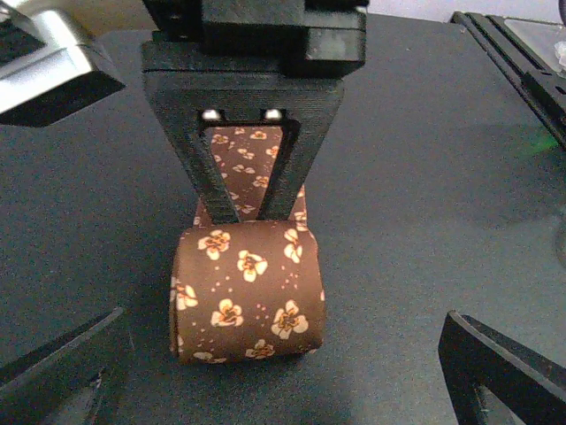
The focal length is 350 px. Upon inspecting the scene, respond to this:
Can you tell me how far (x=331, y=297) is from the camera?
0.155 m

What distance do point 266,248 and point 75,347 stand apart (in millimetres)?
59

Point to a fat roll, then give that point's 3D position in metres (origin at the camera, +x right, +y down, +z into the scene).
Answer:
(248, 297), at (-0.011, 0.025, 0.106)

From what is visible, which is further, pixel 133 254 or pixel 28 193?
pixel 28 193

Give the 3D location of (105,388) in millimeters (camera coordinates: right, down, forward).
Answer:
(-43, 42, 83)

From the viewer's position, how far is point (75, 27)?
4.37 inches

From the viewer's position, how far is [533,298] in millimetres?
163

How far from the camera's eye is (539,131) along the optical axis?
0.273 m

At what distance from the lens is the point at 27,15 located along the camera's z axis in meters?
0.105

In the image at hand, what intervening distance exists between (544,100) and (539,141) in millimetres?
64

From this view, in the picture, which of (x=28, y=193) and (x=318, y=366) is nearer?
(x=318, y=366)

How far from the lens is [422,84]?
315 millimetres

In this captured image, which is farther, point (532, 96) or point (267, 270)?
point (532, 96)

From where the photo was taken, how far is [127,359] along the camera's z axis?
94mm

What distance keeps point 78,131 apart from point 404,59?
307 mm

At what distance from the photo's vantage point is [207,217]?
15.5 cm

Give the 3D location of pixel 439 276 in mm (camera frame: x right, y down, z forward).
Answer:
(76, 30, 167)

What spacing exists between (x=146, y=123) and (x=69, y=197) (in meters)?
0.078
